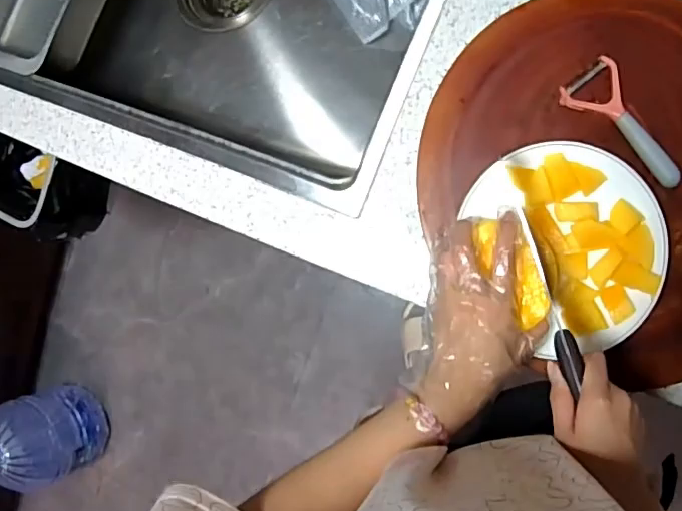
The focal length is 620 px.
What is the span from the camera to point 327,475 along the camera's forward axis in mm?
444

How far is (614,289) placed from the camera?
0.531 meters

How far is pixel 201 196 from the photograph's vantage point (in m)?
0.670

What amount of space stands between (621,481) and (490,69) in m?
0.394

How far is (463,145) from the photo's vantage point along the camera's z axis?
0.574 metres

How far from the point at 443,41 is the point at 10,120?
0.571 metres

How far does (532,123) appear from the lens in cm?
55.9

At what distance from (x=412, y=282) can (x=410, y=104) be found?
18.5 cm

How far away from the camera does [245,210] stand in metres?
0.662

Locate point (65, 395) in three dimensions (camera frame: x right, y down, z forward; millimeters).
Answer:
(-744, 366, 1506)

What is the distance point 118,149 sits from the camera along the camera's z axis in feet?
2.288

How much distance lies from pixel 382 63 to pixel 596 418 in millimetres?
608

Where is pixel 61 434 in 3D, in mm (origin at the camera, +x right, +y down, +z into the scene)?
(-709, 439, 1388)

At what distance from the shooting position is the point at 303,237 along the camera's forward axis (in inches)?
25.32

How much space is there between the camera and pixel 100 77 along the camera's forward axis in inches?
36.91

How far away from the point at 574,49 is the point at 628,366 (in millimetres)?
312

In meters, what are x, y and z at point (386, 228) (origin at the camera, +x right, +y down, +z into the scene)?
(0.046, -0.027, 0.628)
